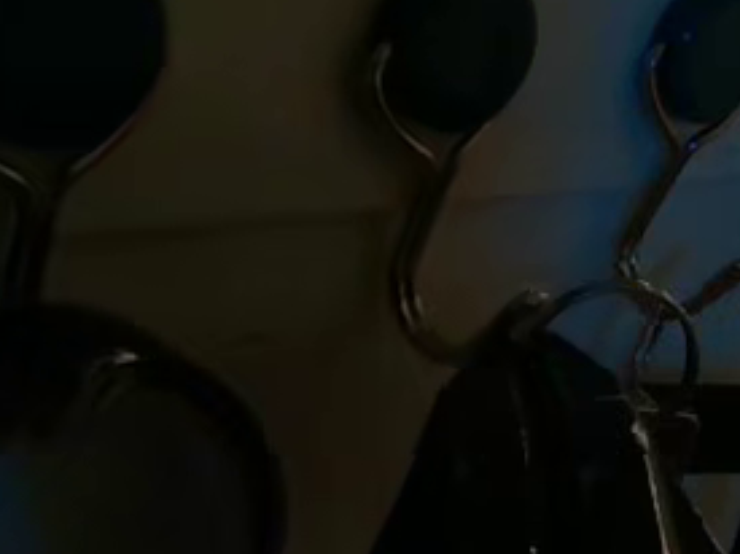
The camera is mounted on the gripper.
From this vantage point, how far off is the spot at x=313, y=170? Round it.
That's 11cm.

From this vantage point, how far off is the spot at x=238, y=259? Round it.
That's 11cm.

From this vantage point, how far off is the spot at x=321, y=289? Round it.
That's 12cm.

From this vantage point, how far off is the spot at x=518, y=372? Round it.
That's 10cm.

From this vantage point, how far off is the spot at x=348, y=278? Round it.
That's 12cm.

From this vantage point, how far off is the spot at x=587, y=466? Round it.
That's 9cm.

